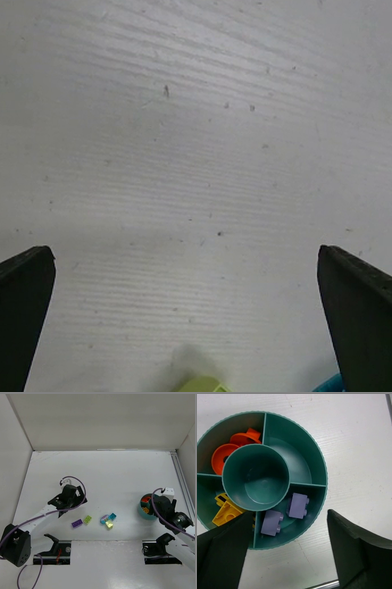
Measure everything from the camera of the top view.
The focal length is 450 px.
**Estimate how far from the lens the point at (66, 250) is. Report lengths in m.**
Around 0.193 metres

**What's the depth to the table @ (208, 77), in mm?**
Around 202 millimetres

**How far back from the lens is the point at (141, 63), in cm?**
Around 19.0 centimetres

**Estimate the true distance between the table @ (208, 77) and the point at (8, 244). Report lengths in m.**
Around 0.113 metres

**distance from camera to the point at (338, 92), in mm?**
Around 229 millimetres

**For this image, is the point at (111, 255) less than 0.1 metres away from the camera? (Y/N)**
N

